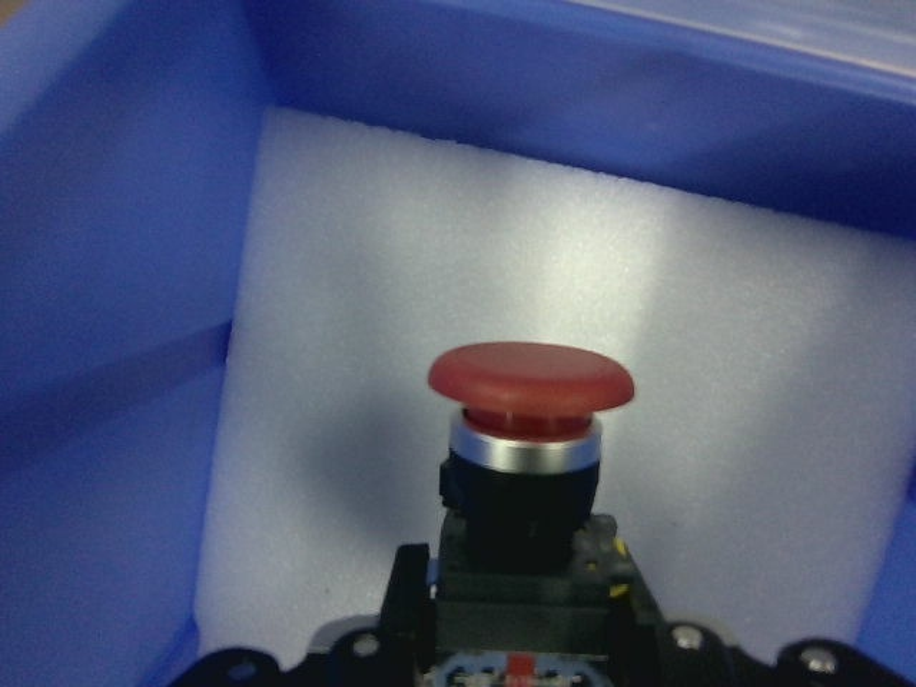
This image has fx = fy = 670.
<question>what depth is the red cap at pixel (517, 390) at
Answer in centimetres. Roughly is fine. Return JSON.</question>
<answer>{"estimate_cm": 12}</answer>
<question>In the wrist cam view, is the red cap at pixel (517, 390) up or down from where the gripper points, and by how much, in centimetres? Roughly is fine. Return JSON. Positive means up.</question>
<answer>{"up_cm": 5}</answer>
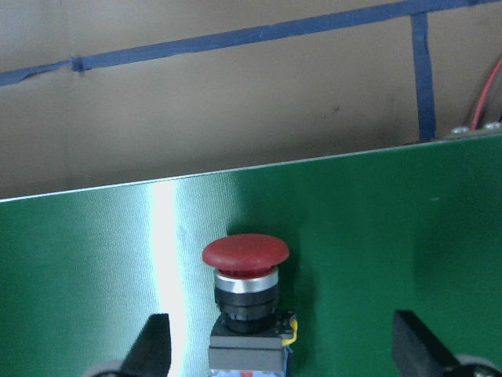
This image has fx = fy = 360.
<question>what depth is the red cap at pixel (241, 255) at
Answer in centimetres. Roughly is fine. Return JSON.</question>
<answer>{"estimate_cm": 16}</answer>
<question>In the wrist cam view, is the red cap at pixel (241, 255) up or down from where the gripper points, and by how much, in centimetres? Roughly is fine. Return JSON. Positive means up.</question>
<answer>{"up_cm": 3}</answer>
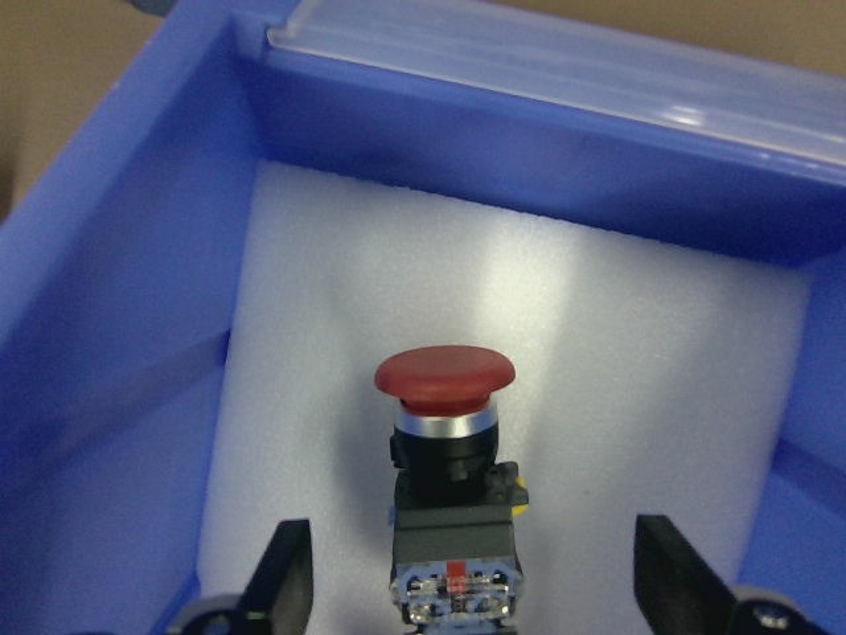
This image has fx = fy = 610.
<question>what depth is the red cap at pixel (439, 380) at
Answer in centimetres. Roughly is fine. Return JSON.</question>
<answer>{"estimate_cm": 16}</answer>
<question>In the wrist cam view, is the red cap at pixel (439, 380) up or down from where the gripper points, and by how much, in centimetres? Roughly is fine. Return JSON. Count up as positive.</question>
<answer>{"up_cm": 4}</answer>
